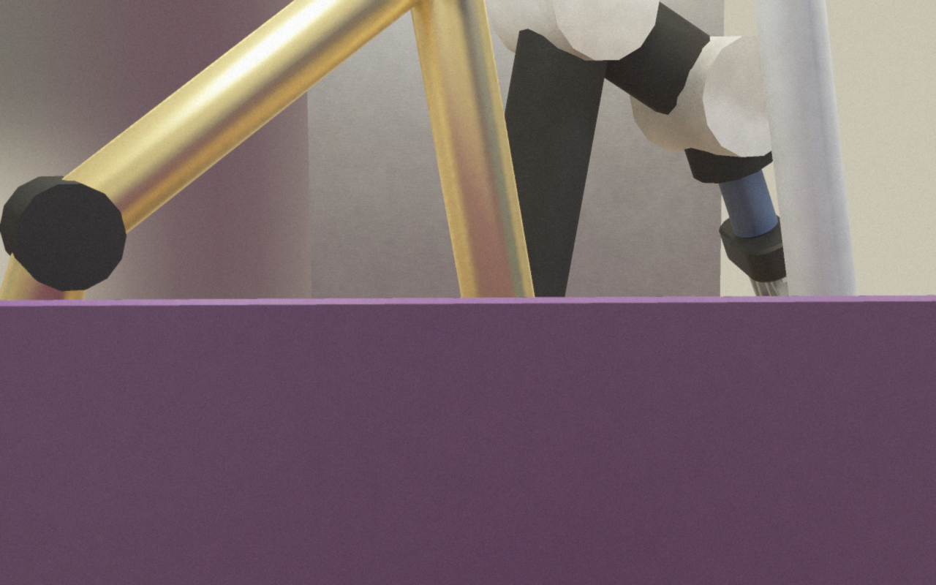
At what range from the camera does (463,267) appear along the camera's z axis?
1.238 meters

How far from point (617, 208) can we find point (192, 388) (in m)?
1.720

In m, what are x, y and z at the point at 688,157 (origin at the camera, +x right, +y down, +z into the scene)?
(0.206, -0.126, 1.571)

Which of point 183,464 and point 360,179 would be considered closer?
point 183,464

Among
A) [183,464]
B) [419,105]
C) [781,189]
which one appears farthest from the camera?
[419,105]

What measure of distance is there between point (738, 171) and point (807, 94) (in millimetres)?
237

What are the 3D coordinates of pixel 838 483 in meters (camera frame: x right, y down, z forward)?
(0.187, 0.096, 0.849)

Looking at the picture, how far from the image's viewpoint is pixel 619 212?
2519 millimetres

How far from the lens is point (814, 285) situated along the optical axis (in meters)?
1.353

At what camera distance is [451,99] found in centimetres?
120.3

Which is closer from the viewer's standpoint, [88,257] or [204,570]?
[204,570]

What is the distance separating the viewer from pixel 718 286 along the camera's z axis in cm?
253.3

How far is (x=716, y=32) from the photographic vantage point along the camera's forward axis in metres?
2.479

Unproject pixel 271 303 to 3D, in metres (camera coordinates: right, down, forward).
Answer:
(-0.098, 0.005, 0.845)

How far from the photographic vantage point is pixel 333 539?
85.7 cm

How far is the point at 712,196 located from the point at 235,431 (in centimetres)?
174.6

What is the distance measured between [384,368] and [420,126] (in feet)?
5.533

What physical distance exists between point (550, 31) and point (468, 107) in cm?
27.6

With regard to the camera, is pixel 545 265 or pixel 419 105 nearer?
pixel 545 265

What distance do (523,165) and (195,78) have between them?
41.1 centimetres

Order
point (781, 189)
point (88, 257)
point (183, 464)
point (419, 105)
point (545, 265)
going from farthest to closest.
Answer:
1. point (419, 105)
2. point (545, 265)
3. point (781, 189)
4. point (88, 257)
5. point (183, 464)

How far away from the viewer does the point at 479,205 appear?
121.7cm

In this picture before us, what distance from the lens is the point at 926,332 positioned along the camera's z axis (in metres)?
0.837
